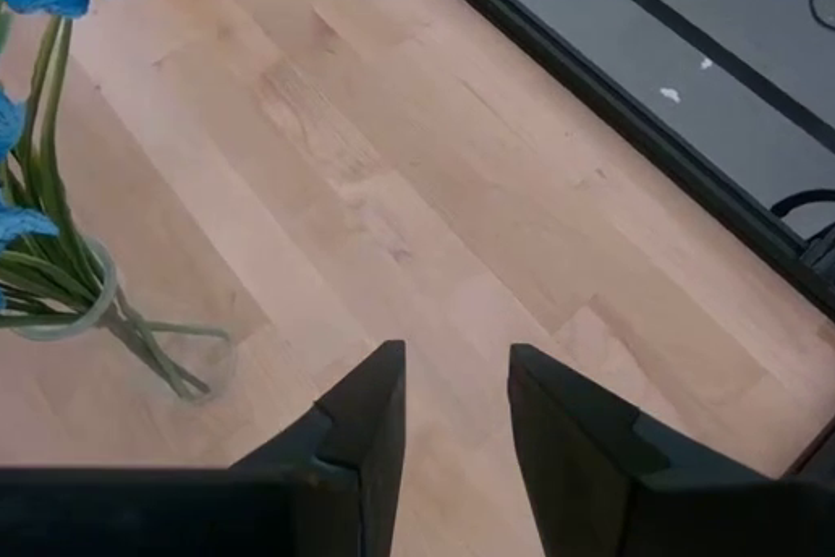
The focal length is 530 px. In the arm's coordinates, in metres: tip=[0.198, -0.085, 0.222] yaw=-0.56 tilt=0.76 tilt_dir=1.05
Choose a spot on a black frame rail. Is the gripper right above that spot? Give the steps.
Black frame rail: pixel (733, 203)
Where the gripper would land: (442, 448)
Gap right in the image ≈ 0.216 m
Gap up in the image ≈ 0.169 m
Image right, in the arm's axes = (cos(yaw), sin(yaw)) = (cos(-0.56), sin(-0.56)) = (0.847, -0.531)
Image up, in the arm's axes = (-sin(yaw), cos(yaw)) = (0.531, 0.847)
Move = gap right × image right + gap up × image up = 0.216 × (0.847, -0.531) + 0.169 × (0.531, 0.847) = (0.273, 0.028) m
New position = tip + move = (0.198, -0.085) + (0.273, 0.028) = (0.471, -0.057) m
Distance to move = √(0.273² + 0.028²) = 0.274 m
Lined up (within 0.02 m)? 0.274 ≥ 0.02, so no
